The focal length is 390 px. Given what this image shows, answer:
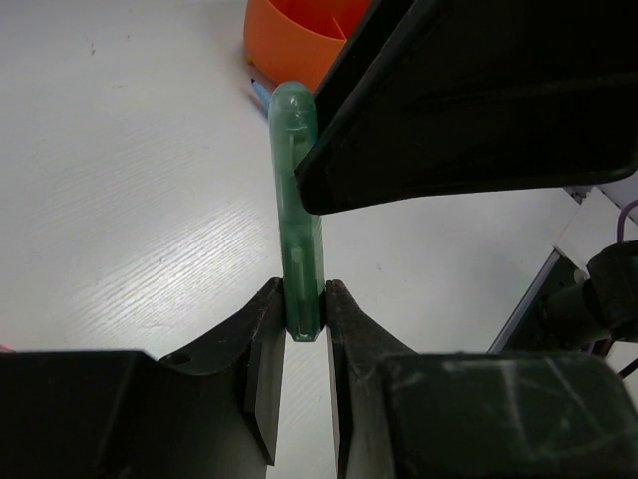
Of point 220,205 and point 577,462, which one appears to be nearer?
point 577,462

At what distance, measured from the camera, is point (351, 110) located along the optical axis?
9.0cm

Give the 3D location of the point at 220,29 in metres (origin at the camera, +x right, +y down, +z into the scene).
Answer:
(-0.125, -0.267, 0.479)

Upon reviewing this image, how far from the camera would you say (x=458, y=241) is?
46.0cm

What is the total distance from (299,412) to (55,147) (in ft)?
1.119

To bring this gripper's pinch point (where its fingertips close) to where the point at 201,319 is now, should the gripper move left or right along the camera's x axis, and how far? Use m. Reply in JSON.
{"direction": "left", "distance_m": 0.091}

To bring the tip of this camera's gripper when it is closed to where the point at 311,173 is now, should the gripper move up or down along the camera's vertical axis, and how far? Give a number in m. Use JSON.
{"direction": "up", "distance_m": 0.035}

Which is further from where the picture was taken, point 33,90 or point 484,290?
point 484,290

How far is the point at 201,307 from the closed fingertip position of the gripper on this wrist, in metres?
0.196

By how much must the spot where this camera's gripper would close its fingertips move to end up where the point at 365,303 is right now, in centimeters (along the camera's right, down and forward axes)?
(4.8, 4.0, 22.7)

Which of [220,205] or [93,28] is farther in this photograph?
[93,28]

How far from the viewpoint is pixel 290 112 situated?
10.2cm

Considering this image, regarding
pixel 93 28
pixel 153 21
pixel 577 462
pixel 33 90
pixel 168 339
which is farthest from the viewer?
pixel 153 21

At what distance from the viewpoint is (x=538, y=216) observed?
0.541 m

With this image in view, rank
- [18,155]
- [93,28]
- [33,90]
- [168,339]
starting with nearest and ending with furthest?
[168,339] < [18,155] < [33,90] < [93,28]

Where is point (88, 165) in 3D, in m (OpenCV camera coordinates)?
(-0.205, -0.070, 0.338)

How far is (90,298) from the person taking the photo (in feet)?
0.956

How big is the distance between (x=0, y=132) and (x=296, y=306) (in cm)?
34.8

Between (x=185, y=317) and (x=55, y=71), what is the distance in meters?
0.274

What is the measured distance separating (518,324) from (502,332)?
23 millimetres

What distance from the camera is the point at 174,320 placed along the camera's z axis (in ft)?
1.005

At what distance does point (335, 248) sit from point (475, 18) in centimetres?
32.1

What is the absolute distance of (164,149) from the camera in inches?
14.70

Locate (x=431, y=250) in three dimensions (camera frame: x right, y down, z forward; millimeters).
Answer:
(123, 7, 438)

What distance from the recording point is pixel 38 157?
0.326 metres

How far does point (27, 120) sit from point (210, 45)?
21.7 cm

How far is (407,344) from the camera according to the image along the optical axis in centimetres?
37.4
